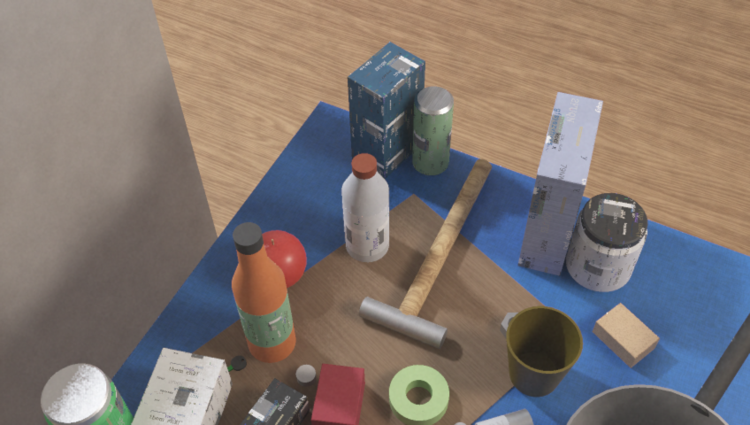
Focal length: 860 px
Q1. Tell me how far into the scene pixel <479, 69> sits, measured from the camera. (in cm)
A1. 231.6 cm.

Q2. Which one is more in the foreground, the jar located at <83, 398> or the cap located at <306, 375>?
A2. The jar.

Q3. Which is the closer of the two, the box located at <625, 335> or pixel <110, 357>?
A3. The box located at <625, 335>.

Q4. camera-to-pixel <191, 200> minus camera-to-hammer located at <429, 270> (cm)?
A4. 60.7 cm.

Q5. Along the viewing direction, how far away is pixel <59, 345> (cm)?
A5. 147.7 cm.

